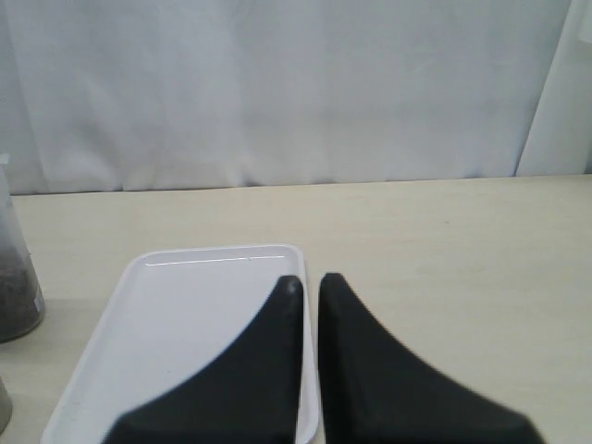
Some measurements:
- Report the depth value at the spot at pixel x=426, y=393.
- About 6.3 cm.
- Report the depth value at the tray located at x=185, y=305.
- About 46.4 cm.
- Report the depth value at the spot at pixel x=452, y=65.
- About 62.5 cm.
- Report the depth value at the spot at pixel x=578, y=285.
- About 47.3 cm.
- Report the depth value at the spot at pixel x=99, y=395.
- About 36.8 cm.
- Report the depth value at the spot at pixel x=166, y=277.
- About 50.7 cm.
